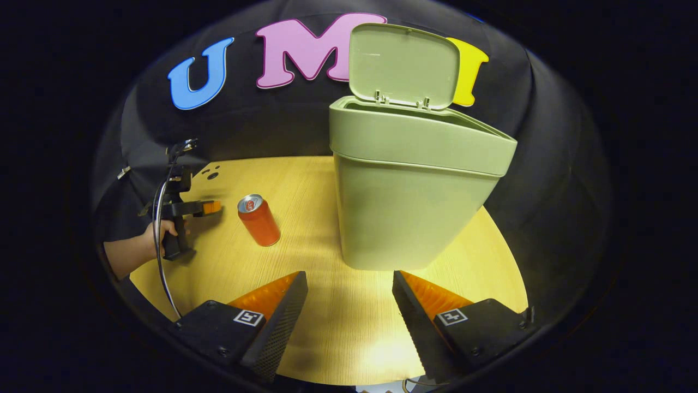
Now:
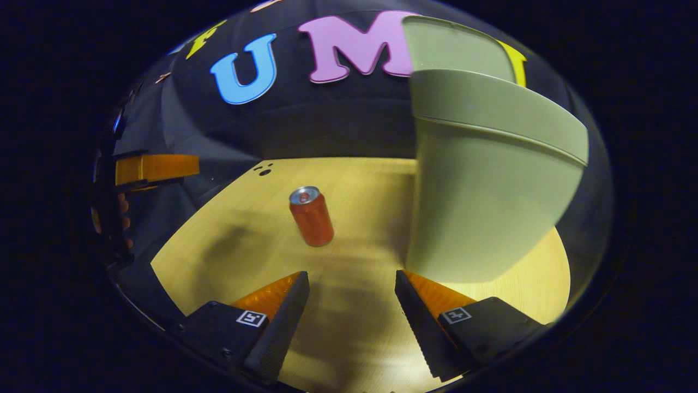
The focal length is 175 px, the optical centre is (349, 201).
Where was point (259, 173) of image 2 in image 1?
[207, 177]
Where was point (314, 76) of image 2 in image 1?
[260, 82]
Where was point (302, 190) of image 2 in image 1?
[248, 198]
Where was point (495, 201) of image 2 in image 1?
[400, 211]
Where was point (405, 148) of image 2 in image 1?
hidden
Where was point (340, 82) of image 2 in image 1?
[284, 87]
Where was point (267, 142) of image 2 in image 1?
[214, 145]
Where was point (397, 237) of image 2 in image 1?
[337, 235]
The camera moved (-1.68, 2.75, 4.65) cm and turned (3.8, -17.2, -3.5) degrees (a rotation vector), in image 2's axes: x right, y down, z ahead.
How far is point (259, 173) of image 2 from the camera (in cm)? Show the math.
In image 1: (207, 177)
Lens distortion: too large to triangulate
Depth: about 65.5 cm
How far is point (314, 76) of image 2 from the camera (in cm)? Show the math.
In image 1: (260, 82)
Lens distortion: too large to triangulate
Depth: about 36.2 cm
